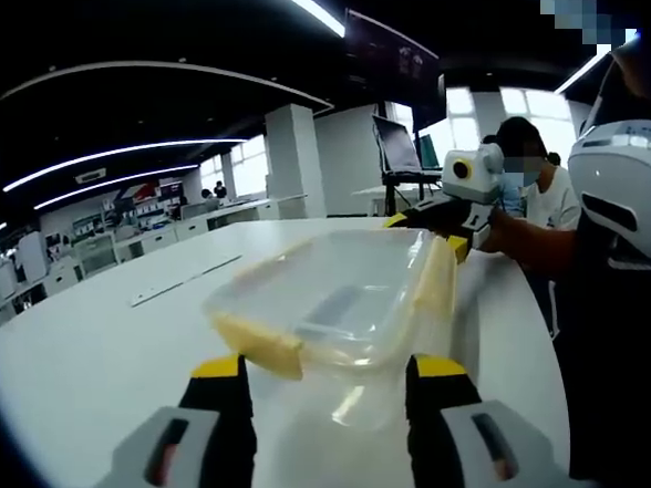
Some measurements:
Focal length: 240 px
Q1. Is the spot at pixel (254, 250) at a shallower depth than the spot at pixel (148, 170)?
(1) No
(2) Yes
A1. 2

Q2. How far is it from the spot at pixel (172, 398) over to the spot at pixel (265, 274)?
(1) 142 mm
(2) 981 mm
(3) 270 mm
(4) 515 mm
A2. 1

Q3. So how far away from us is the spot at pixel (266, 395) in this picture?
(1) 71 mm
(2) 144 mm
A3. 2

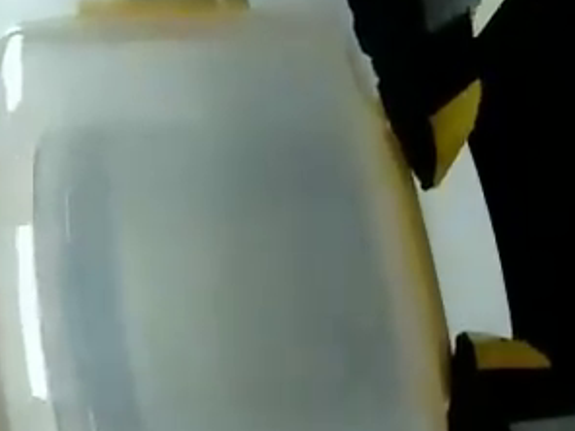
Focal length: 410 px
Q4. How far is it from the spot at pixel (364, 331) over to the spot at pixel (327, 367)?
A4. 24 mm.

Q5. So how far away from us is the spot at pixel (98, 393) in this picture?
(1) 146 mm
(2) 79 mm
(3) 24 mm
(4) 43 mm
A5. 1

